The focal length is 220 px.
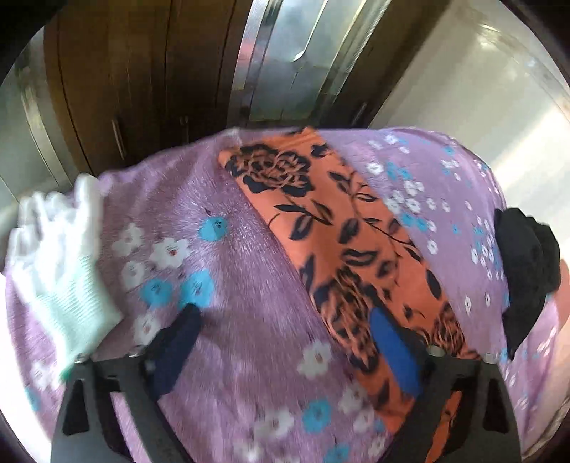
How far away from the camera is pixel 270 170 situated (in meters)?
0.155

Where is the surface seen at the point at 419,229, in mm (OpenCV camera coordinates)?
(145, -17, 202)

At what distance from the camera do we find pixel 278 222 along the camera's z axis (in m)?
0.133

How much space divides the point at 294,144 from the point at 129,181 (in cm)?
13.9

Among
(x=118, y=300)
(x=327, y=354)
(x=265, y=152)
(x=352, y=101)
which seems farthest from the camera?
(x=352, y=101)

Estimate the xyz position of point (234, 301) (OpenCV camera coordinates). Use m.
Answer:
(-0.027, 0.030, 0.112)

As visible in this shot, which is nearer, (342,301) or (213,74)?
(342,301)

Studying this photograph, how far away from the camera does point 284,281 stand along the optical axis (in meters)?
0.127

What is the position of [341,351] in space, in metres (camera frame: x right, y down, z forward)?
(0.035, 0.065, 0.118)

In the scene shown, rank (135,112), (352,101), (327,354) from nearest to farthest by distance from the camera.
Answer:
1. (327,354)
2. (135,112)
3. (352,101)

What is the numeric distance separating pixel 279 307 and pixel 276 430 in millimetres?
72

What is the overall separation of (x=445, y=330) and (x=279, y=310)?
0.158 metres

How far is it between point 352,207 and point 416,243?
87mm

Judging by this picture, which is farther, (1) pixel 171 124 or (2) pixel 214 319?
(1) pixel 171 124

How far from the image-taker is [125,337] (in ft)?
0.272

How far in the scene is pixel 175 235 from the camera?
0.117 meters

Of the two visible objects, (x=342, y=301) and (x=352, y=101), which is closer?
(x=342, y=301)

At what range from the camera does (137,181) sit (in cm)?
12.3

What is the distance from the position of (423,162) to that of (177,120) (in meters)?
0.522

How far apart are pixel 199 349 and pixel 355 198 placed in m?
0.157

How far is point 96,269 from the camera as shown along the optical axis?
3.55 inches

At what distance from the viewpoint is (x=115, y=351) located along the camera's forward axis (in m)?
0.077

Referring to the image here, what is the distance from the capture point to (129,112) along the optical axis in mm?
318
